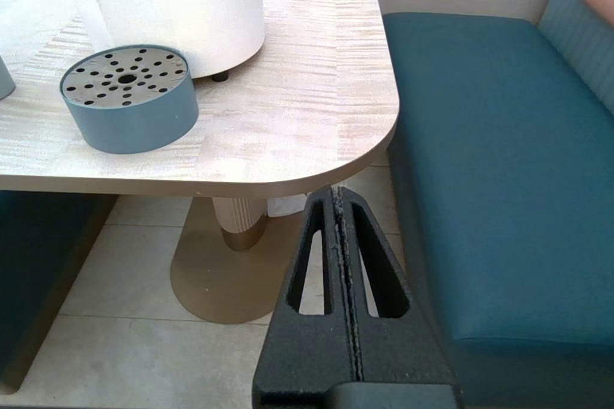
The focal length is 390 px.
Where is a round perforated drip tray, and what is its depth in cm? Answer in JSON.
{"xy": [126, 76], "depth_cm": 37.3}
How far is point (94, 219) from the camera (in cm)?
118.3
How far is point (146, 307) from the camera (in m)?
1.071
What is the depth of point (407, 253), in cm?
86.5
